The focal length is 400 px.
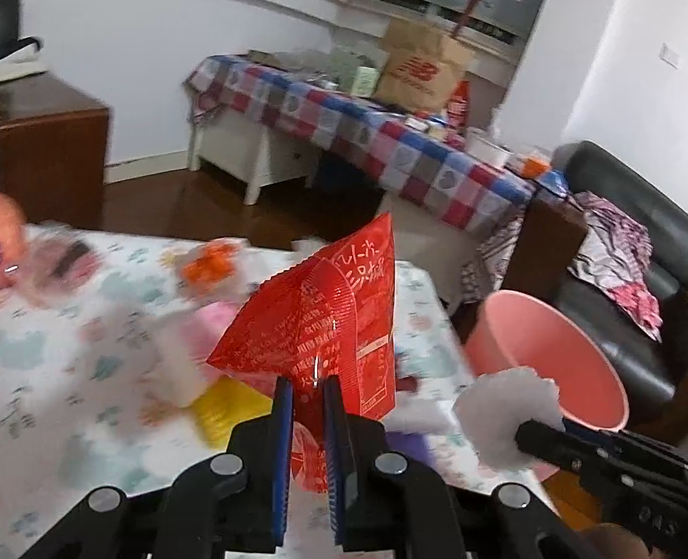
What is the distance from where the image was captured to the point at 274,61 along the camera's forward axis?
1396mm

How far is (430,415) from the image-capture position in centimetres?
25.7

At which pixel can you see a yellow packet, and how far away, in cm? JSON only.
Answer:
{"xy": [228, 412], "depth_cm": 22.5}

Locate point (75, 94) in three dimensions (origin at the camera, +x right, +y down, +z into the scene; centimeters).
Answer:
(-42.4, -30.5, 48.1)

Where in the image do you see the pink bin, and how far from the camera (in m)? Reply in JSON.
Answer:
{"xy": [550, 367], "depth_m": 0.493}

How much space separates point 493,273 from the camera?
1067mm

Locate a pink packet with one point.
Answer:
[216,322]

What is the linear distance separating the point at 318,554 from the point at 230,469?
0.549 feet

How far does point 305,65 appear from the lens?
141.7 centimetres

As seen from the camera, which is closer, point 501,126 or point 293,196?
point 501,126

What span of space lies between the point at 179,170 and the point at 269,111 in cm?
54.2

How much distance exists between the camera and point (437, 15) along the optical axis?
1619mm

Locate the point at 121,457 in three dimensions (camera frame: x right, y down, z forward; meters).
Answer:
(-0.129, 0.105, 0.191)

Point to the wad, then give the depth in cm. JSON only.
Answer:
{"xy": [505, 412], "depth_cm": 20.7}

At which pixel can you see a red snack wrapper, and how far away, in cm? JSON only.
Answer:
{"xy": [325, 322], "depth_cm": 13.0}

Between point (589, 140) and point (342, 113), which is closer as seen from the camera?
point (342, 113)

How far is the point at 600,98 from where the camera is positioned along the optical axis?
1315mm

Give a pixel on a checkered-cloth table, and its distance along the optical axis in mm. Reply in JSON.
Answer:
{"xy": [376, 135], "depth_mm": 1161}

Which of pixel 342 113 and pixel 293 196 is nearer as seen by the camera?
pixel 342 113

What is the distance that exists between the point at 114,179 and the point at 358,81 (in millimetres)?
1017

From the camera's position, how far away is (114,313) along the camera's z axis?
0.273 metres

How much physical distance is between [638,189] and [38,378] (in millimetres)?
1768

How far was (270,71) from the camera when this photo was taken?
4.278ft
